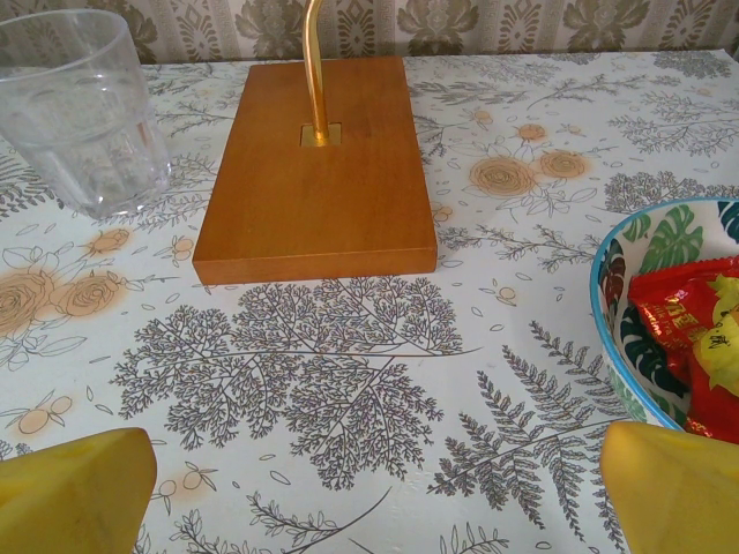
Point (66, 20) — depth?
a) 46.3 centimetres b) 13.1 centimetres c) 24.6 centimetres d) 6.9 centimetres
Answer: c
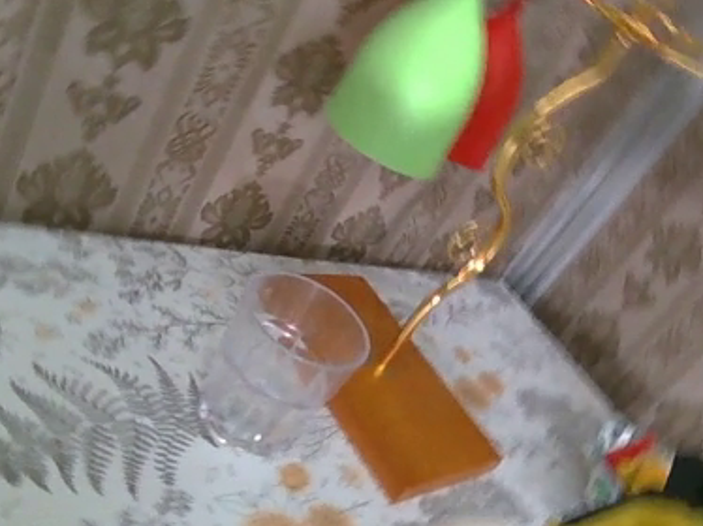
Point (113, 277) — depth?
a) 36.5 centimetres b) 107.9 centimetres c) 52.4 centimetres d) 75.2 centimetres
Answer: c
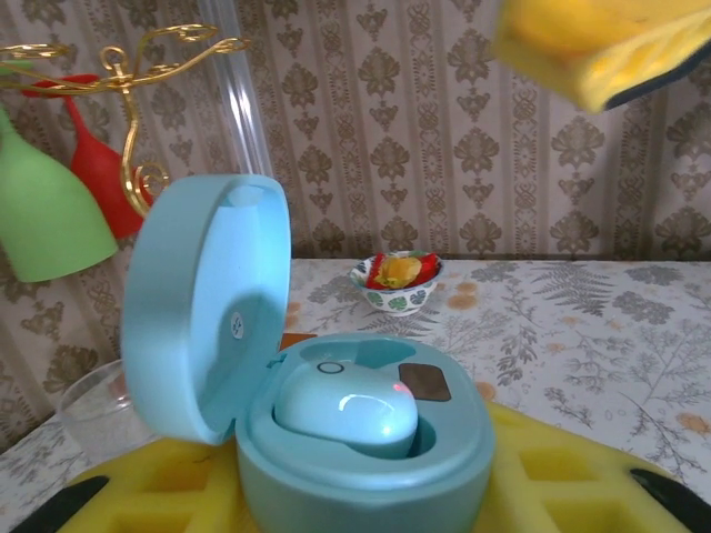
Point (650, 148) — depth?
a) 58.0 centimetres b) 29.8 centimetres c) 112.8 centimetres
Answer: a
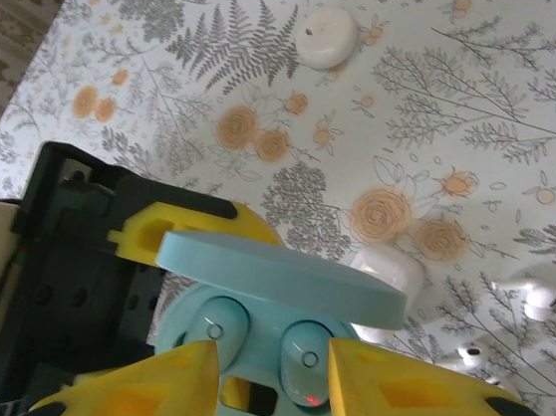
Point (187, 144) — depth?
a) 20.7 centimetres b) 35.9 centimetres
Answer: b
